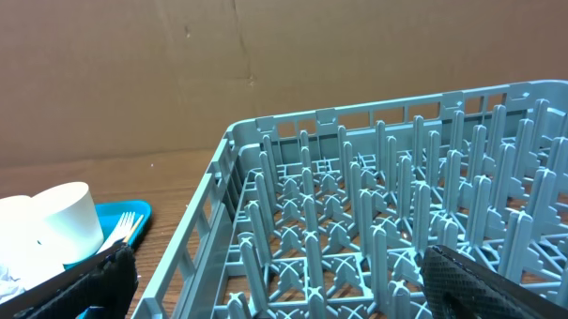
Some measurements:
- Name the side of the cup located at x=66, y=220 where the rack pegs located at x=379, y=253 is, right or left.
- right
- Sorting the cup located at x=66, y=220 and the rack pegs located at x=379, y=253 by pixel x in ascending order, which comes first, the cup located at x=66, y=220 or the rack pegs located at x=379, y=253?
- the cup
